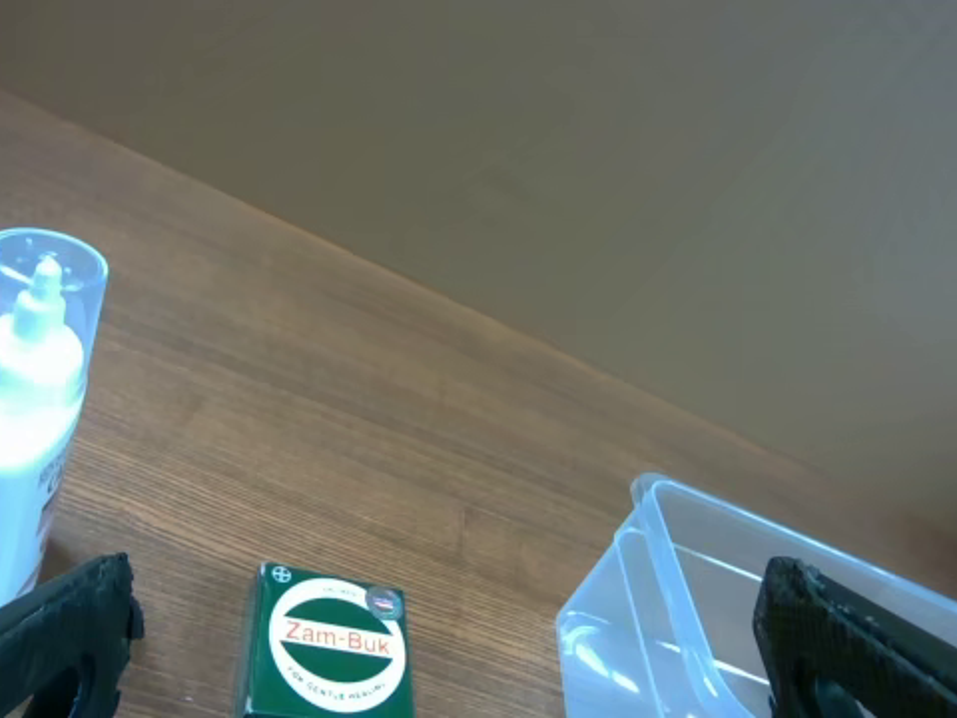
* **the bottle offset left or right:** Left by 10.7 centimetres.
* **depth at the bottle:** 15.9 centimetres.
